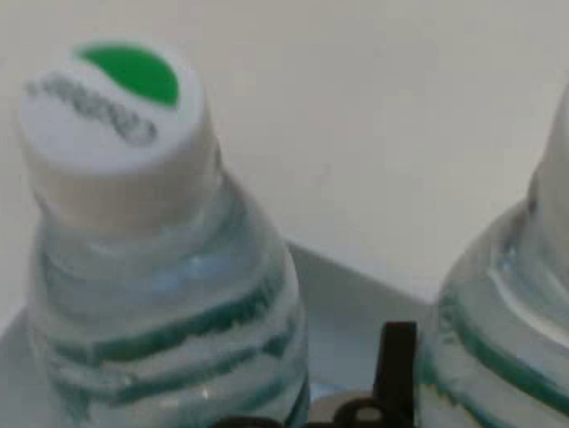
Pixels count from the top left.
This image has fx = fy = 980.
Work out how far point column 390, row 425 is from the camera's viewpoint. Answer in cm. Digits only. 13.3
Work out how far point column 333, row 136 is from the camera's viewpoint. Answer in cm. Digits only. 41.8
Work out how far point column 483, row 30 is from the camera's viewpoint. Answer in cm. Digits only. 45.0
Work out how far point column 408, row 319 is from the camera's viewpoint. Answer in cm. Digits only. 28.7
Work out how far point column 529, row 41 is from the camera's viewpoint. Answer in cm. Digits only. 44.5
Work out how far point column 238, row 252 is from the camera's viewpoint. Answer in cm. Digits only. 19.5
